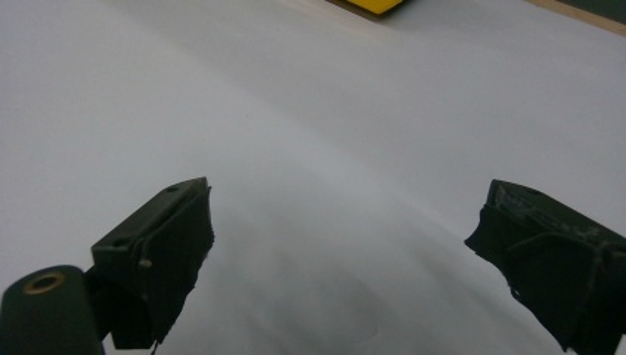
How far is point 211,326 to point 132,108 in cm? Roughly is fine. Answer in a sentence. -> A string stretched from point 211,326 to point 132,108 would measure 12 cm.
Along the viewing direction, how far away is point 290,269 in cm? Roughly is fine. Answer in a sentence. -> The estimated depth of point 290,269 from the camera is 13 cm.
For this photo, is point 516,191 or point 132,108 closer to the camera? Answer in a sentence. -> Of point 516,191 and point 132,108, the shallower in depth is point 516,191.
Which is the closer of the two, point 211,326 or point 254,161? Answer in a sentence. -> Checking point 211,326 against point 254,161, the one with less depth is point 211,326.
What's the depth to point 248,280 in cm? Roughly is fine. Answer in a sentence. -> Looking through the camera, point 248,280 is about 12 cm away.
